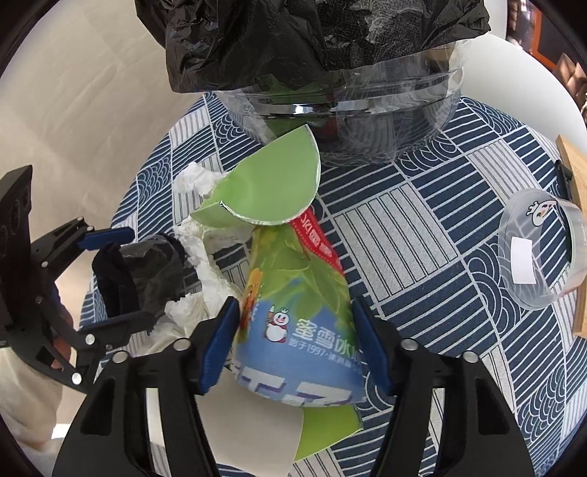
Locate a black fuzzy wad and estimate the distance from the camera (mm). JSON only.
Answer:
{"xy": [114, 279], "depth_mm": 118}

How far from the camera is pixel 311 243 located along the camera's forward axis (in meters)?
0.12

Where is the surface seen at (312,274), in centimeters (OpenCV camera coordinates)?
(1.0, 1.4, 10.7)

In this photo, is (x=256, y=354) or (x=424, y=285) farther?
(x=424, y=285)

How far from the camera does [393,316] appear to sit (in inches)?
5.35

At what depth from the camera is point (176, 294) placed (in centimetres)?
16.6

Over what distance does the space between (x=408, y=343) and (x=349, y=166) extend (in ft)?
0.51

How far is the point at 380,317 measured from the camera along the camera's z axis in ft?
0.45

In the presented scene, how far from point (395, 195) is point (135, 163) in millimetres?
573

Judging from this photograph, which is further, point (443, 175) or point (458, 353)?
point (443, 175)

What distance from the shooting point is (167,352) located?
67mm

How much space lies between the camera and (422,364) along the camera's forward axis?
60 mm

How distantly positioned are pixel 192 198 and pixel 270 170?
0.13 m

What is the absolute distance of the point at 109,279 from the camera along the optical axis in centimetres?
11.8

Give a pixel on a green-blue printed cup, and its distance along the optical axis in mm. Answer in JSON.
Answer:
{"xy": [301, 305], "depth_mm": 95}

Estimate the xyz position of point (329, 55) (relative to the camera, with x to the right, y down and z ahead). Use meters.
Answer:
(0.015, -0.079, 0.069)

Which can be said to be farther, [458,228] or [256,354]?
[458,228]

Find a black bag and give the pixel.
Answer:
(330, 44)

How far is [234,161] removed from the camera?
0.755 ft

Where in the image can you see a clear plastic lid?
[539,253]

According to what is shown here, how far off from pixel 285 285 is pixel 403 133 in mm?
124
